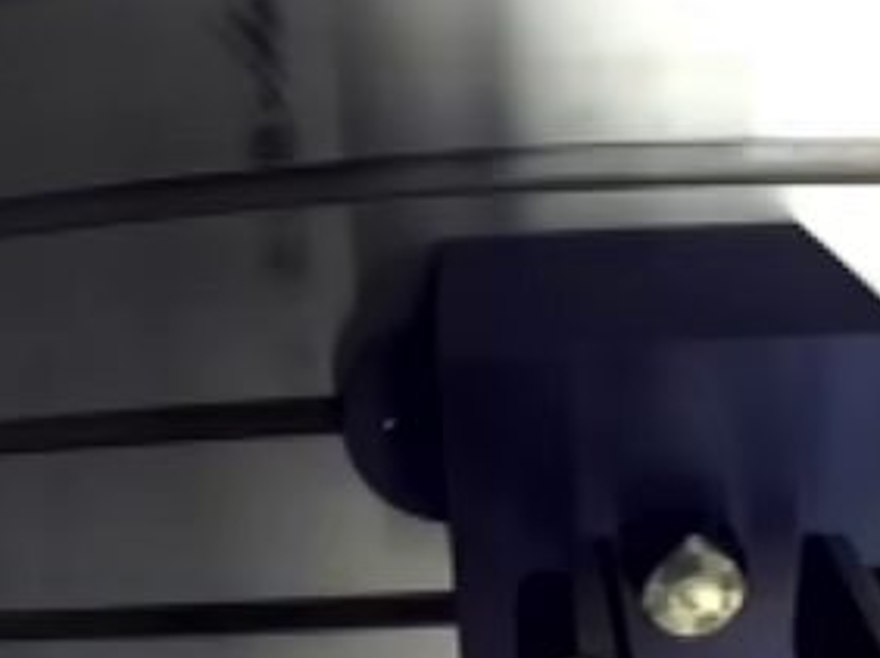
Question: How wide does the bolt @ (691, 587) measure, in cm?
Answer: The true width of the bolt @ (691, 587) is 1.6 centimetres.

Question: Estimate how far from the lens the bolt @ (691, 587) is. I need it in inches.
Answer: The camera is separated from the bolt @ (691, 587) by 7.2 inches.

